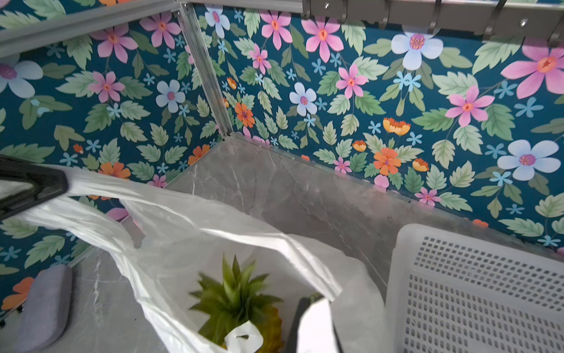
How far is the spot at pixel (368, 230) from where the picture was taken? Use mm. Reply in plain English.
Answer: The spot at pixel (368, 230) sits 534 millimeters from the camera.
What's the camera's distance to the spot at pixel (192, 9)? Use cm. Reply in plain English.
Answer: The distance from the camera to the spot at pixel (192, 9) is 65.1 centimeters.
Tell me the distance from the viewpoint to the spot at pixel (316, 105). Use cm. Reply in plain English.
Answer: Relative to the camera, the spot at pixel (316, 105) sits at a depth of 58.9 centimeters.
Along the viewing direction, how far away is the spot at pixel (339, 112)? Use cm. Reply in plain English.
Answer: The spot at pixel (339, 112) appears at a camera distance of 55.8 centimeters.
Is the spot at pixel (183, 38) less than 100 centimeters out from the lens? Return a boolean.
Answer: True
